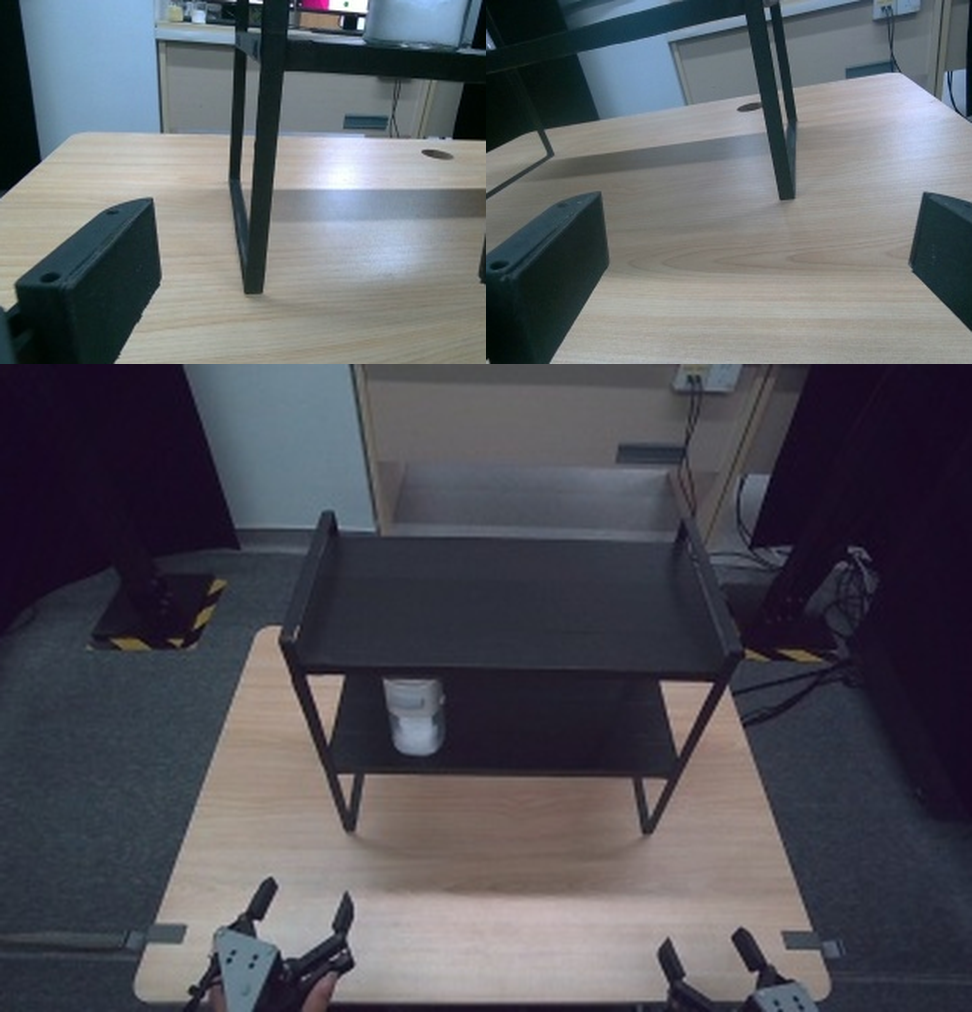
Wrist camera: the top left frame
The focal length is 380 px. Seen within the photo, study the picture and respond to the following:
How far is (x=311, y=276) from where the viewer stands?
0.955 feet

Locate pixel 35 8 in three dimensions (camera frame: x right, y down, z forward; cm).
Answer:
(-73.3, -62.0, 143.1)

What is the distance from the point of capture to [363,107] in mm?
1724

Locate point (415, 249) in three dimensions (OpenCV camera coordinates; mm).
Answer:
(158, 62, 330)

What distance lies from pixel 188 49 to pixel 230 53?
0.168 metres

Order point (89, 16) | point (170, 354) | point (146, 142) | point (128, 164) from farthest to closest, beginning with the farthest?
point (89, 16)
point (146, 142)
point (128, 164)
point (170, 354)

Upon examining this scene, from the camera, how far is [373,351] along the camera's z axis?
0.221 m

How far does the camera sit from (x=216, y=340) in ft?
0.755

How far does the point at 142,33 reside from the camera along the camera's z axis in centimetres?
150.2

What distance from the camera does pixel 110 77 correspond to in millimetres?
1543

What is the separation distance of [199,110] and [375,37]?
1.460 m

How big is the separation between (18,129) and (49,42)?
354mm

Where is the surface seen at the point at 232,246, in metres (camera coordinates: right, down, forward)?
(-0.008, 0.056, 0.331)

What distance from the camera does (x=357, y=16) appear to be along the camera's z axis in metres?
1.880

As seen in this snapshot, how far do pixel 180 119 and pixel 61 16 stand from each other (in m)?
0.555

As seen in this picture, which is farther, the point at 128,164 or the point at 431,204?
the point at 128,164

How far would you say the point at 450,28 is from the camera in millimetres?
225

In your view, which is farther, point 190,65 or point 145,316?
point 190,65

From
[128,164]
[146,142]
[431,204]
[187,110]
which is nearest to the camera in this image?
[431,204]

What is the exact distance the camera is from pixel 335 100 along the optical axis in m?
1.696

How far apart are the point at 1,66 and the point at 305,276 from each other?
137.8 cm

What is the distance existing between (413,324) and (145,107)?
1.506 meters

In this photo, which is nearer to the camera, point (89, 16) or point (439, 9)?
point (439, 9)
